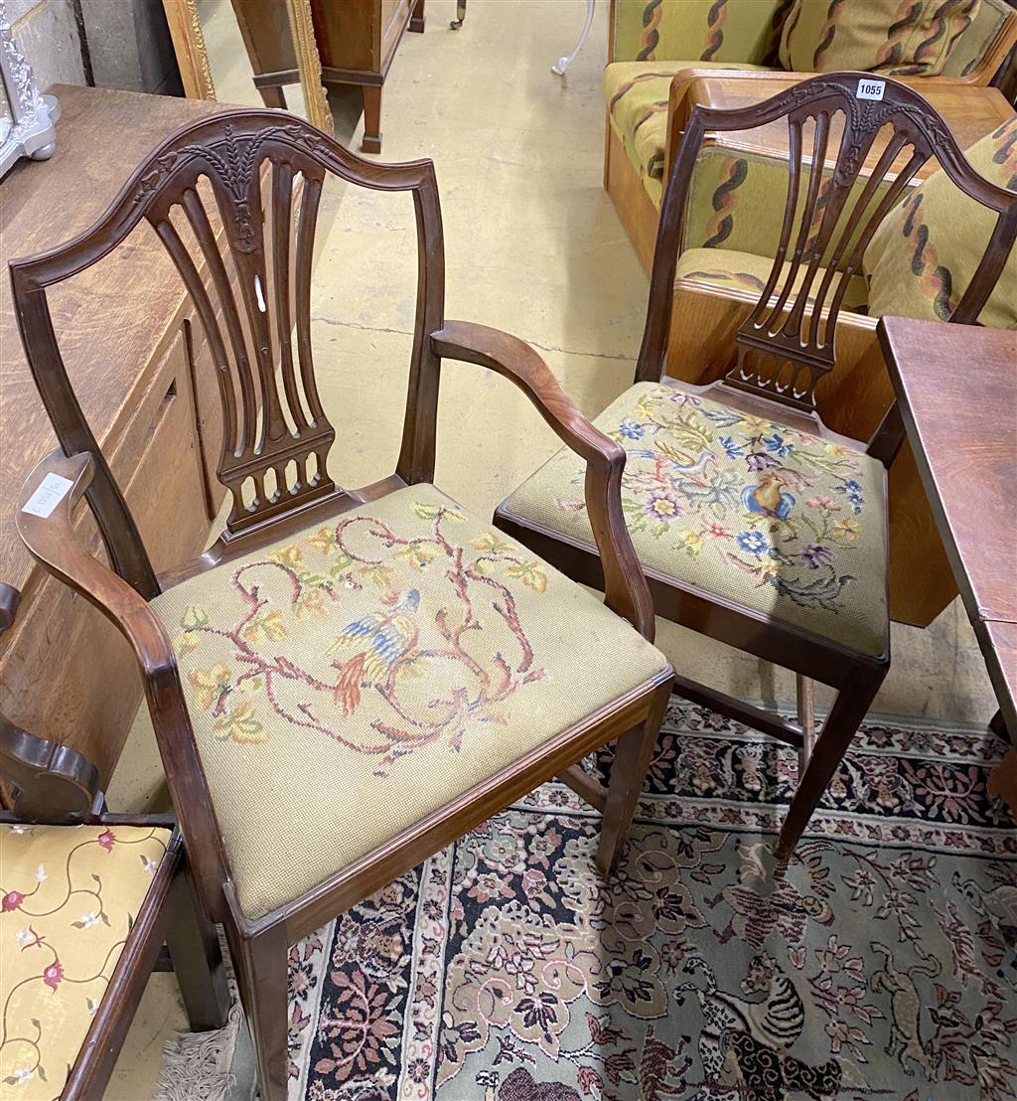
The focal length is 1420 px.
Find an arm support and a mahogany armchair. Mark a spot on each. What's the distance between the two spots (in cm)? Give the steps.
Arm support: pixel (149, 655), depth ≈ 117.6 cm
Mahogany armchair: pixel (328, 580), depth ≈ 148.1 cm
Offset in the image plane ≈ 12.4 cm
Depth offset = 148.1 - 117.6 = 30.5 cm
Total distance = √(offset in the image plane² + depth offset²) = √(12.4² + 30.5²) = 32.9 cm
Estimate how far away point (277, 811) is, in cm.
127.9
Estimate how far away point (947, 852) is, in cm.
178.4
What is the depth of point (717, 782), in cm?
183.3
